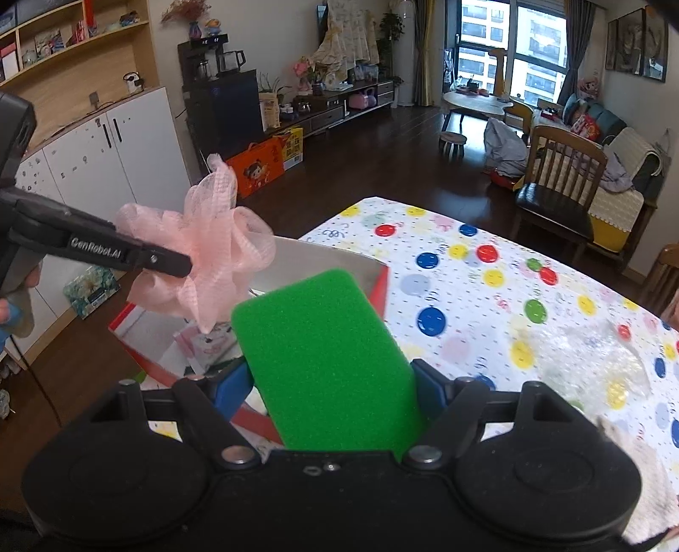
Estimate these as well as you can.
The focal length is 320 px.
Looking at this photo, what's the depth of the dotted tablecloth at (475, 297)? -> Somewhere near 46.2 centimetres.
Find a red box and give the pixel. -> (378, 289)
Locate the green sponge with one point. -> (327, 365)
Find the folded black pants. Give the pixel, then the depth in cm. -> I can't find the folded black pants in this picture.
